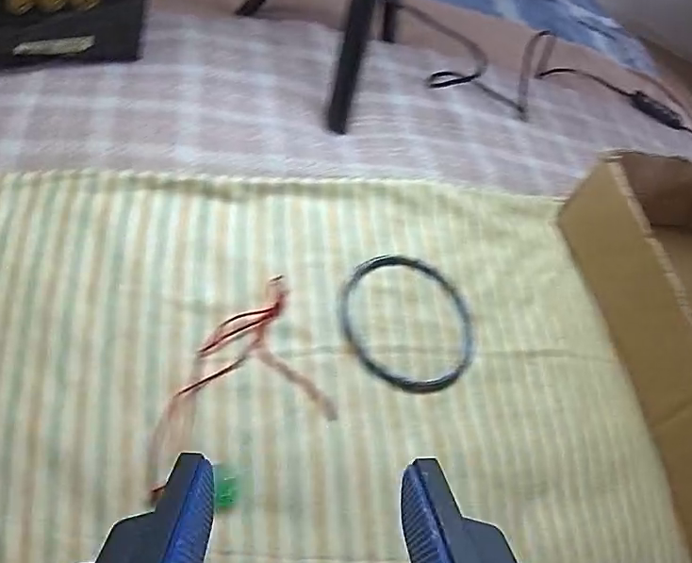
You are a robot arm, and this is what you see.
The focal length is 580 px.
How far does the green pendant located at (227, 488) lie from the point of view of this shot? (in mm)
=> 206 millimetres
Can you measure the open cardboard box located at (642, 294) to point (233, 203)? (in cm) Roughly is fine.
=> 22 centimetres
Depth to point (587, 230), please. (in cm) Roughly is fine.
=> 33 centimetres
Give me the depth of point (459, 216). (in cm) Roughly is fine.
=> 33 centimetres
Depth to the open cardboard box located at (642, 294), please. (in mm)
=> 290 millimetres
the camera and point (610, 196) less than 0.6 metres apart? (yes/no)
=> Yes
